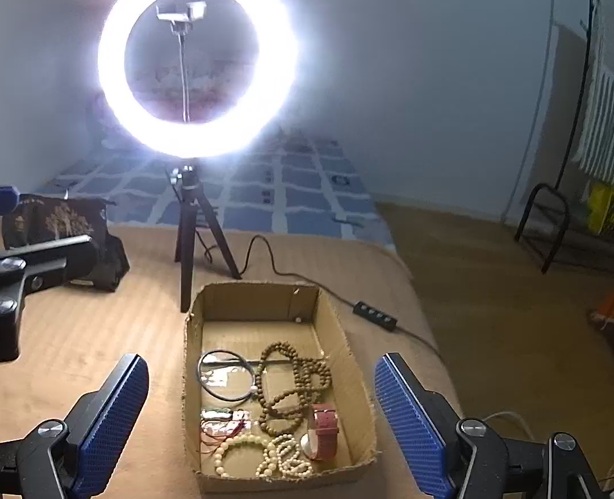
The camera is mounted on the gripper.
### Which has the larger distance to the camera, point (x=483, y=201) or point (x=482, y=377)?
point (x=483, y=201)

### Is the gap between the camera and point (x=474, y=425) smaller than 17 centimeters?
yep

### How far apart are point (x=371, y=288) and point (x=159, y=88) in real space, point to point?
roughly 45.3 centimeters

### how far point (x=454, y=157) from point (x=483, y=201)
roughly 34.6 centimeters

